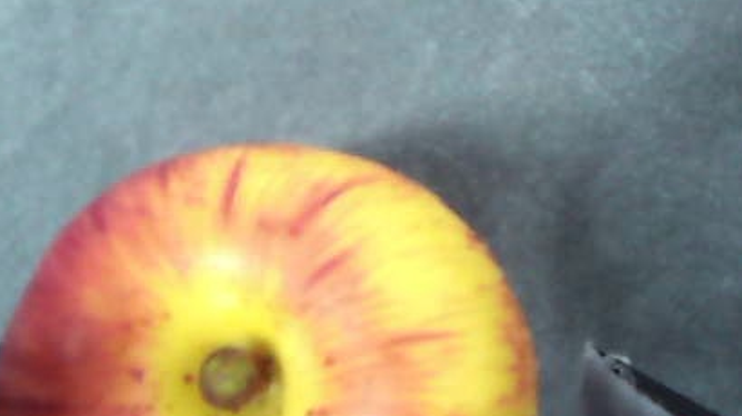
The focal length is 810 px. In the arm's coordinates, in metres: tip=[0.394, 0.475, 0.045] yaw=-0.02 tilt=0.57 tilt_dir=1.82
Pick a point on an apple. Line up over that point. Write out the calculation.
Apple: pixel (265, 369)
Where the gripper would land: (317, 366)
Gap right in the image ~ 0.001 m
Gap up in the image ~ 0.000 m
Image right, in the arm's axes = (cos(yaw), sin(yaw)) = (cos(-0.02), sin(-0.02)) = (1.000, -0.020)
Image up, in the arm's axes = (-sin(yaw), cos(yaw)) = (0.020, 1.000)
Move = gap right * image right + gap up * image up = 0.001 * (1.000, -0.020) + 0.000 * (0.020, 1.000) = (0.001, 0.000) m
Target = tip + move = (0.394, 0.475) + (0.001, 0.000) = (0.395, 0.475) m
Distance to move = sqrt(0.001**2 + 0.000**2) = 0.001 m
Lined up before the move (within 0.02 m)? 0.001 < 0.02, so yes
